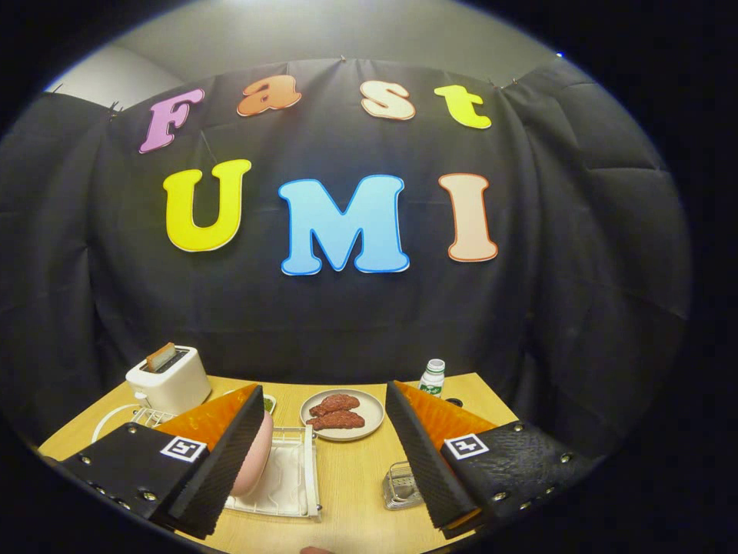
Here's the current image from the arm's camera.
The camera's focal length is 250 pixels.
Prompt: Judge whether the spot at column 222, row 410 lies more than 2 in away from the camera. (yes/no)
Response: Yes.

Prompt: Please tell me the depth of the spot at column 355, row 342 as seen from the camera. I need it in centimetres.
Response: About 70.0 cm.

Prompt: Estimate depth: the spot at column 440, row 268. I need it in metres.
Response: About 0.697 m.

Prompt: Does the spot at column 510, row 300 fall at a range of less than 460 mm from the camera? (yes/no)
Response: No.

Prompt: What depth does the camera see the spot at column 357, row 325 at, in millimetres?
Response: About 695 mm.

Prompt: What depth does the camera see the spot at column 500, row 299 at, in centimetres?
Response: About 73.4 cm.

